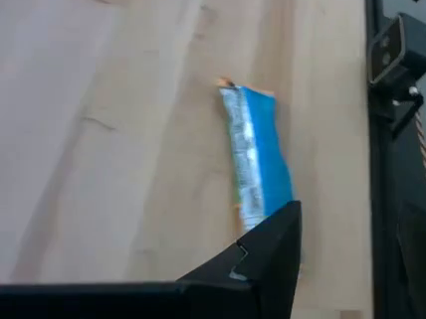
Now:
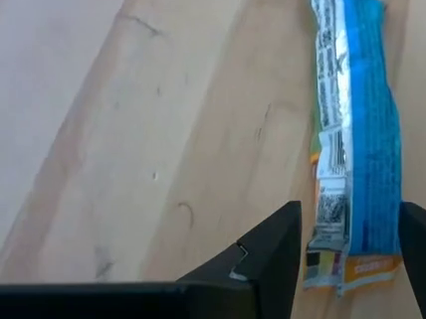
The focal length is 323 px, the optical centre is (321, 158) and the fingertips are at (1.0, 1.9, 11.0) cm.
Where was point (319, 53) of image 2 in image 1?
[234, 136]
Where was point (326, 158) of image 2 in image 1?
[246, 205]
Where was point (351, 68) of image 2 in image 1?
[257, 146]
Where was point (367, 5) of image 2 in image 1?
[264, 102]
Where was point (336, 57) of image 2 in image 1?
[246, 139]
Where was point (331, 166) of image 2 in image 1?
[251, 210]
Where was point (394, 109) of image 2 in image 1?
[287, 170]
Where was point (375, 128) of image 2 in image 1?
[276, 183]
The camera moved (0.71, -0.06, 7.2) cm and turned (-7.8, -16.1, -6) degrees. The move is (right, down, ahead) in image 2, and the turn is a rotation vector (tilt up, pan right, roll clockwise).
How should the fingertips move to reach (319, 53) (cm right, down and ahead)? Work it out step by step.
Match in image 1: (234, 136)
Lens distortion: small
Without the rotation = (234, 136) rotated by (7.8, 16.1, 6) degrees = (331, 88)
Parallax in y = 88 - 53 = 35 px
Pixels from centre = 88 - 158 = -70 px
Depth = (focal length × move down - pixels from centre × move ahead) / parallax = (323 × (-0.06) - (-70) × 7.2) / 35 = (-19.38 - (-504)) / 35 = 484.62 / 35 = 13.8 cm
Right of the camera = (x - centre x) × depth / focal length = (319 - 321) × 13.8 / 323 = -0.1 cm
Down from the camera = (y - centre y) × depth / focal length = (53 - 158) × 13.8 / 323 = -4.5 cm
Offset = (right, down, depth) - fingertips = (-0.1, -4.5, 13.8) - (1.0, 1.9, 11.0) = (-1.1, -6.4, 2.8) cm
Would the fingertips close on that exact spot? no
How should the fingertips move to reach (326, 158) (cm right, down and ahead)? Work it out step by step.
Match in image 1: (246, 205)
Lens distortion: small
Without the rotation = (246, 205) rotated by (7.8, 16.1, 6) degrees = (336, 157)
Parallax in x = 336 - 326 = 10 px
Pixels from centre = 336 - 321 = 15 px
Depth = (focal length × move right - pixels from centre × move ahead) / parallax = (323 × 0.71 - 15 × 7.2) / 10 = (229.33 - 108) / 10 = 121.33 / 10 = 12.1 cm
Right of the camera = (x - centre x) × depth / focal length = (326 - 321) × 12.1 / 323 = 0.2 cm
Down from the camera = (y - centre y) × depth / focal length = (158 - 158) × 12.1 / 323 = 0.0 cm
Offset = (right, down, depth) - fingertips = (0.2, 0.0, 12.1) - (1.0, 1.9, 11.0) = (-0.8, -1.9, 1.1) cm
Would the fingertips close on that exact spot? no
